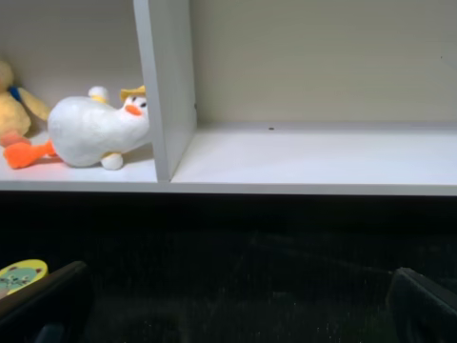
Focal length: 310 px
Operator: If I tell you to grab whichever is farther right in the image, which do you take, the white plush duck near (x=95, y=131) or the yellow plush duck near (x=0, y=122)?
A) the white plush duck
B) the yellow plush duck
Robot: A)
Operator: To open up the sideways distance to the yellow plush duck near (x=0, y=122), should the arm shift left or right as seen by the wrist camera?
A) left
B) right
Robot: B)
Operator: If the camera had to face the white plush duck near (x=95, y=131) squarely, which way would it rotate, left or right?
A) left
B) right
Robot: A)
